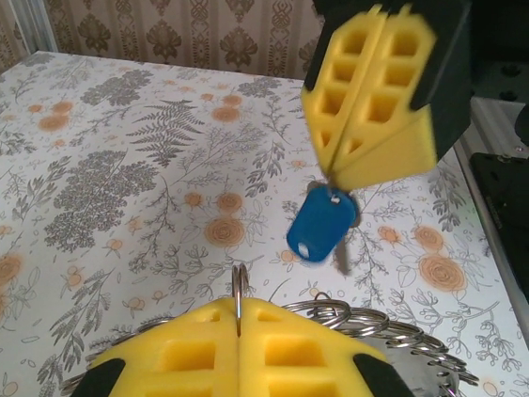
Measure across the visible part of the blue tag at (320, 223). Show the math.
Physical span ≈ 2.0 cm
Opposite edges: (301, 209), (343, 239)
Span in pixels = √((343 − 301)² + (239 − 209)²) = 52 px
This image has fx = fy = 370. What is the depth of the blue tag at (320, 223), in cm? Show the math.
Depth = focal length × physical span ÷ span in pixels = 370 × 2.0 ÷ 52 = 14.2 cm
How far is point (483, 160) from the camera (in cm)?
43.9
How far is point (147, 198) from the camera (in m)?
0.395
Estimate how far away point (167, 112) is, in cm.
52.8
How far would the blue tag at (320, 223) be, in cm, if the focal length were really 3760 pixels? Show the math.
Depth = focal length × physical span ÷ span in pixels = 3760 × 2.0 ÷ 52 = 144.6 cm
